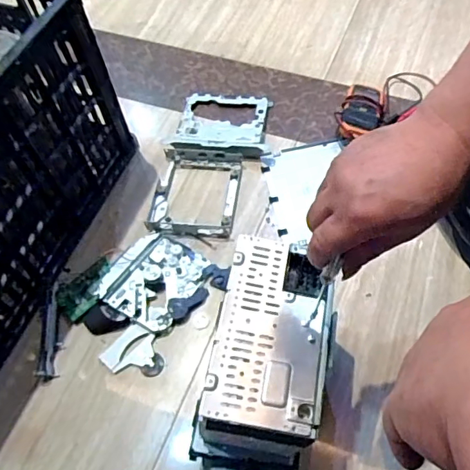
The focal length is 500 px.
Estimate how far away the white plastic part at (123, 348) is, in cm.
64.7
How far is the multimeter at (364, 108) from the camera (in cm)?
82.8
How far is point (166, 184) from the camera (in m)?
0.751
